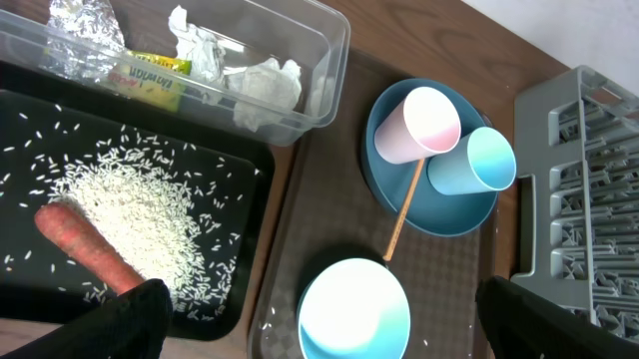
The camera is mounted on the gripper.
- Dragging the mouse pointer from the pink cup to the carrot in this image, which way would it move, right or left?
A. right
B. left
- B
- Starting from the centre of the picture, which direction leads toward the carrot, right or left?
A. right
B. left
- B
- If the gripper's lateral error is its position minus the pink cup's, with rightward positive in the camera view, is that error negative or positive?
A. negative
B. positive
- A
